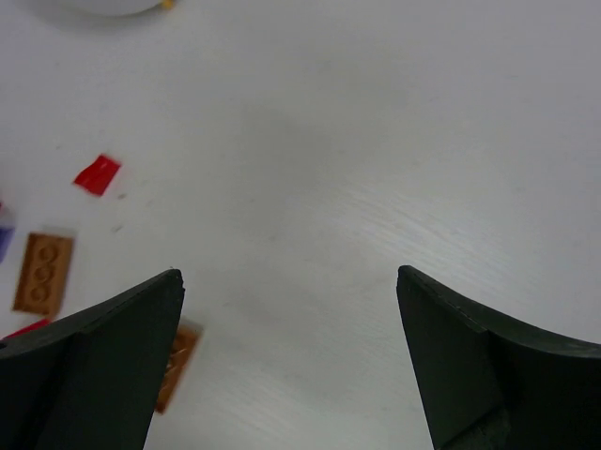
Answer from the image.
> In the photo, does the orange-brown lego at [40, 290] appear to the left of the hand? Reply YES or NO.
YES
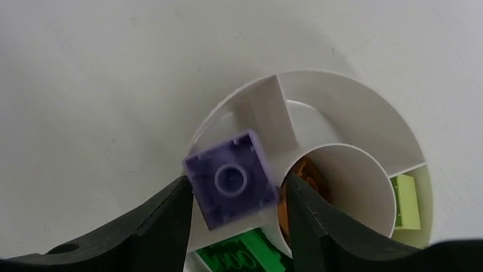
> In the photo, does the green lego at [408, 220] appear to the left of the hand? Reply YES or NO.
NO
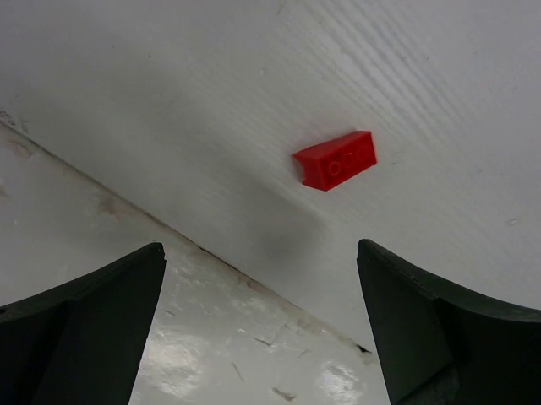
> In the photo, does the small red studded plastic brick appear to the left of the hand? Reply YES or NO.
NO
